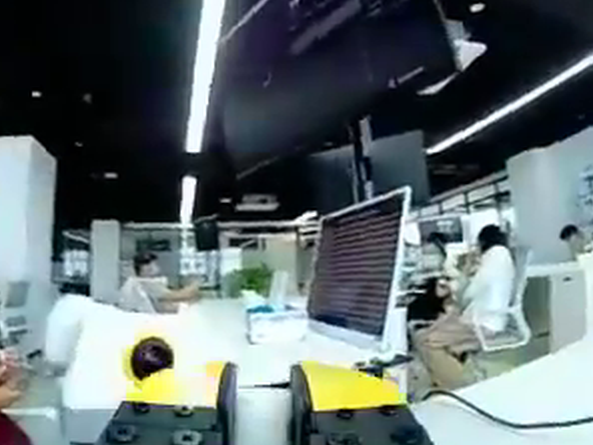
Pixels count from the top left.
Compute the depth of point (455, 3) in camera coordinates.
roughly 2796 millimetres
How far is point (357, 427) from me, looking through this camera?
roughly 79 millimetres
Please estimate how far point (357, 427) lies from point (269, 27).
roughly 879 millimetres
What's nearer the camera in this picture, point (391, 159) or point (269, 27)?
point (269, 27)
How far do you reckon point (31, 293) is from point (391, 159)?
roughly 3952 millimetres
